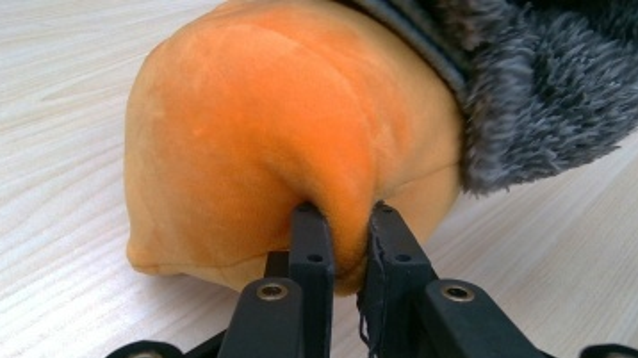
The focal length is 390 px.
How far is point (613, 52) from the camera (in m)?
0.103
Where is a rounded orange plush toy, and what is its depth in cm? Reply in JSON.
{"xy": [341, 105], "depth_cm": 8.4}
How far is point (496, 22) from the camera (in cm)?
10.6
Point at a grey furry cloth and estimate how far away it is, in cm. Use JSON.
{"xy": [558, 66], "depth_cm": 10.6}
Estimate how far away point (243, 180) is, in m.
0.092
